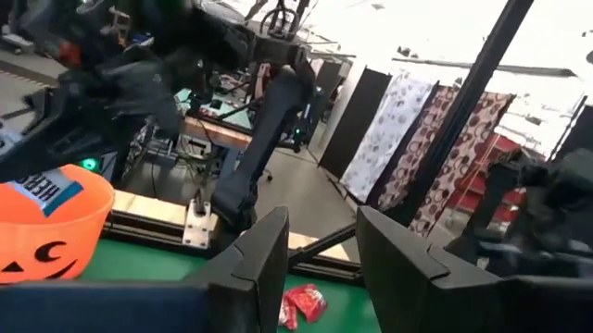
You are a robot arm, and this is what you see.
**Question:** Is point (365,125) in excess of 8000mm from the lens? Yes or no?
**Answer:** no

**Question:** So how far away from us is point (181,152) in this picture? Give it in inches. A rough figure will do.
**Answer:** 106in

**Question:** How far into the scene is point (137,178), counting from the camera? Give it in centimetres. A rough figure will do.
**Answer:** 218cm

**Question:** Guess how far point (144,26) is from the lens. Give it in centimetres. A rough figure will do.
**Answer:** 26cm

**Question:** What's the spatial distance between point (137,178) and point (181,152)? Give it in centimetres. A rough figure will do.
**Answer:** 58cm

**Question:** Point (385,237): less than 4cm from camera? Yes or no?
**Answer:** no

